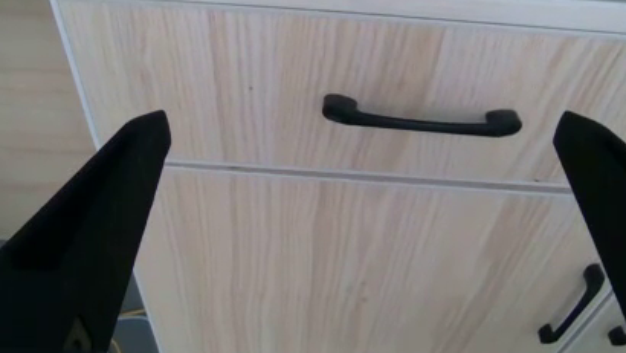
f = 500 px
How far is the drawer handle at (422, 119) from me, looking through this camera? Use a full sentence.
From where the picture was taken, the drawer handle at (422, 119) is about 32.5 cm away.
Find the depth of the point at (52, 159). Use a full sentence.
Along the camera's viewing axis, the point at (52, 159) is 107.3 cm out.
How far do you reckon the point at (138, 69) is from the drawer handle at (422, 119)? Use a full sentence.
The direct distance between the point at (138, 69) and the drawer handle at (422, 119) works out to 17.9 cm.
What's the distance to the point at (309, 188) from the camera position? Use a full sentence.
Seen from the camera, the point at (309, 188) lies at a depth of 37.8 cm.
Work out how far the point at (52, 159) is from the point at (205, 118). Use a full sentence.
As the crow flies, the point at (52, 159) to the point at (205, 118) is 88.2 cm.
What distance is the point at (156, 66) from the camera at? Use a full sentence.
The camera depth at the point at (156, 66) is 30.0 cm.
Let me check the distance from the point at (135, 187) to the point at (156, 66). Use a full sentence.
The estimated distance from the point at (156, 66) to the point at (135, 187) is 21.3 cm.
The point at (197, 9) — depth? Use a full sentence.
The photo places the point at (197, 9) at a depth of 27.2 cm.
